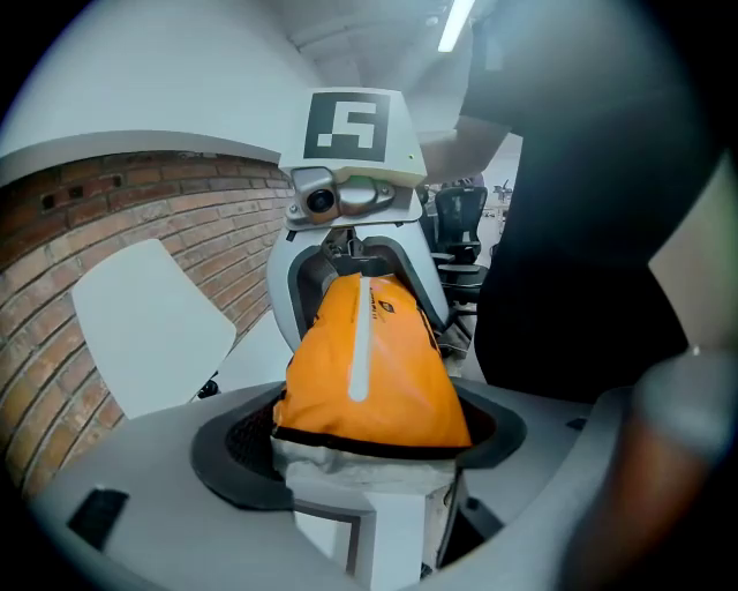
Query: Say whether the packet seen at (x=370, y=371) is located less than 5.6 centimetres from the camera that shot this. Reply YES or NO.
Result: NO
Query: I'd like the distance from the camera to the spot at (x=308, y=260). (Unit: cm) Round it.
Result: 13
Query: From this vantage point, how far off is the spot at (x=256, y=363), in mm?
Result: 449
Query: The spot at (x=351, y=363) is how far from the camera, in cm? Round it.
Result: 10
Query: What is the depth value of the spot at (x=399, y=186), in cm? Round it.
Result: 11
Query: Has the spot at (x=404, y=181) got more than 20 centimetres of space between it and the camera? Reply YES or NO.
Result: NO
